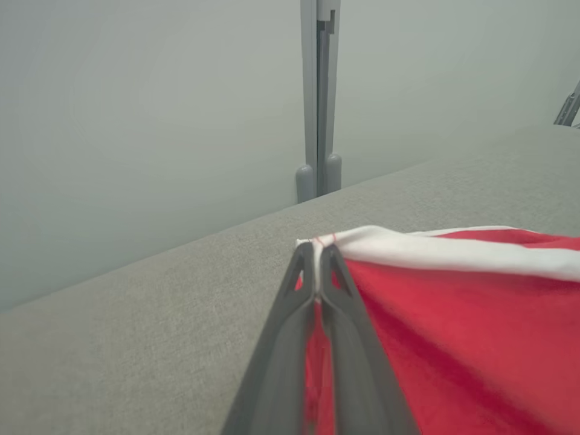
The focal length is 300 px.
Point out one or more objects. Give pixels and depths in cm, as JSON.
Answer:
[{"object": "post", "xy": [318, 91], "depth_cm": 56.6}, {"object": "wall", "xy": [86, 121], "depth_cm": 41.1}]

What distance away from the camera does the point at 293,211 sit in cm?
33.4

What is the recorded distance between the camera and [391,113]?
654 mm

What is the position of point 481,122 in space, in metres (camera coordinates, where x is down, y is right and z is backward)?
(-0.278, 0.553, -0.810)

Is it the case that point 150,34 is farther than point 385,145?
No

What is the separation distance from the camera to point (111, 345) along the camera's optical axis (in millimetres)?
213

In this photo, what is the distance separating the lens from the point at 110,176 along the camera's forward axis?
1.518ft

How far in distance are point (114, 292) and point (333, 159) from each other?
1.669 feet

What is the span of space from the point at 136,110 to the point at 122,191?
129 mm

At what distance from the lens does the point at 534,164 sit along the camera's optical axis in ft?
1.221

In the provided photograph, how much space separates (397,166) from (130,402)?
74.3 centimetres

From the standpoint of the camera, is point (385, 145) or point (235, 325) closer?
point (235, 325)

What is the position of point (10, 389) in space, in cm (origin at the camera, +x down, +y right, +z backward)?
(11.1, -18.1, -19.4)

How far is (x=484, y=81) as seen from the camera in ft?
2.344

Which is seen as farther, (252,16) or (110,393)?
(252,16)

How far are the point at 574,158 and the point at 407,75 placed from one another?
353mm

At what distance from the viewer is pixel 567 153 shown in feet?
1.314

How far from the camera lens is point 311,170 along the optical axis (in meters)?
0.642
